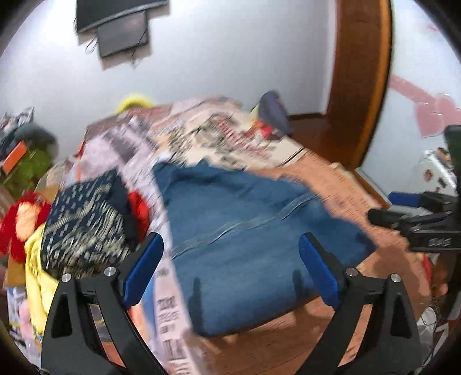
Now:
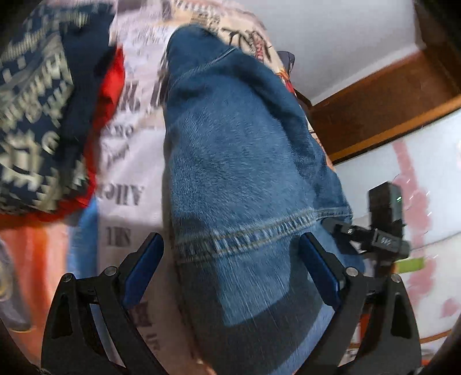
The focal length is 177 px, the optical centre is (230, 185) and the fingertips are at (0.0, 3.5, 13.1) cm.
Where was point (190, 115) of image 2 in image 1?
[170, 210]
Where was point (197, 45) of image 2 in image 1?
[161, 174]
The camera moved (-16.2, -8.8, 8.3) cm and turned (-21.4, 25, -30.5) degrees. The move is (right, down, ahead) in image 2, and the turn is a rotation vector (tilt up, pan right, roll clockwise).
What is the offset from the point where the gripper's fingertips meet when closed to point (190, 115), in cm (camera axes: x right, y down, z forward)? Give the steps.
In image 1: (170, 210)
Lens distortion: too large to triangulate
Depth by eye ~ 11.5 cm
Right of the camera ~ -2.9 cm
Down from the camera ~ -4.9 cm
From the fingertips = (right, down, depth) - fingertips = (-2.9, -4.9, 11.5) - (0.0, 3.5, 13.1) = (-2.9, -8.4, -1.6) cm
If I closed now, would that point be between the fingertips? no
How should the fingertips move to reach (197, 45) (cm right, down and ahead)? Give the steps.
In image 1: (161, 174)
Lens distortion: large, but it mostly cancels out here
Corrected for the turn = (161, 174) rotated by (21.4, -25, 30.5) degrees = (73, 4)
Parallax in x = 73 - 197 = -124 px
Pixels from centre = 73 - 230 = -157 px
Depth = (focal length * move right - pixels from centre * move ahead) / parallax = (177 * (-16.2) - (-157) * 8.3) / (-124) = (-2867.4 - (-1303.1)) / (-124) = -1564.3 / (-124) = 12.6 cm
Right of the camera ~ -3.2 cm
Down from the camera ~ -13.3 cm
From the fingertips = (right, down, depth) - fingertips = (-3.2, -13.3, 12.6) - (0.0, 3.5, 13.1) = (-3.2, -16.8, -0.5) cm
If I closed now, would that point be between the fingertips? no
